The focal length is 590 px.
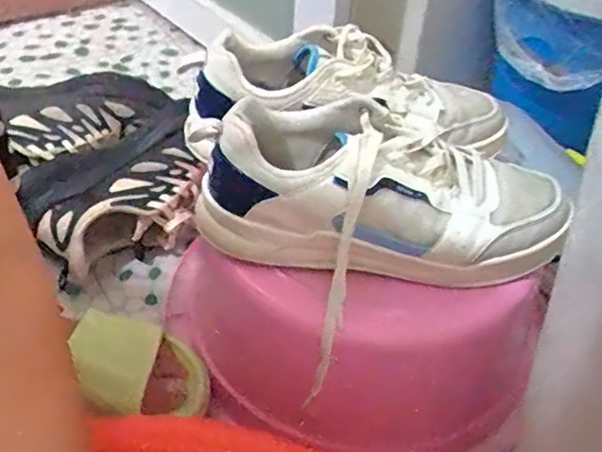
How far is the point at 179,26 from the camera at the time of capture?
1086 mm

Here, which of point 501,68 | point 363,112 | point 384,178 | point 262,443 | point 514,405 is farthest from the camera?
point 501,68

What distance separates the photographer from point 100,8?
44.76 inches

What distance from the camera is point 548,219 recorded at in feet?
1.46

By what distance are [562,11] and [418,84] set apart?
249 mm

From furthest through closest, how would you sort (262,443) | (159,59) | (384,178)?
(159,59)
(384,178)
(262,443)

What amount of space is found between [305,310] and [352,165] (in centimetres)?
11.5

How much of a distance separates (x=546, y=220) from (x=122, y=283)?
438mm

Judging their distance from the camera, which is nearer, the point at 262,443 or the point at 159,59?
the point at 262,443

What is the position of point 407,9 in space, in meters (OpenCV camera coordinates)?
(0.157, -0.317, 0.860)

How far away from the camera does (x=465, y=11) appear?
850mm

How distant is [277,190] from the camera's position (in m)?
0.41

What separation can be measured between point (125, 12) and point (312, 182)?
0.91 m

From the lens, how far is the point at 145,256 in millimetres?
683

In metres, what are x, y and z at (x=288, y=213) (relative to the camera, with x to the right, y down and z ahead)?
(-0.009, -0.009, 0.419)

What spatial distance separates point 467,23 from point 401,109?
1.347ft

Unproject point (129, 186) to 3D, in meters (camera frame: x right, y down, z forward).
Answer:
(-0.185, -0.043, 0.635)

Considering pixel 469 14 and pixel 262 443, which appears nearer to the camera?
pixel 262 443

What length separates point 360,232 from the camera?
16.74 inches

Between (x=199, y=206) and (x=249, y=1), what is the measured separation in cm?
55.5

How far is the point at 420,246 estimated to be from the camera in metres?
0.43

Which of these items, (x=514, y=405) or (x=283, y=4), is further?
(x=283, y=4)

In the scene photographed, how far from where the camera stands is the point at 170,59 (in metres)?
1.02
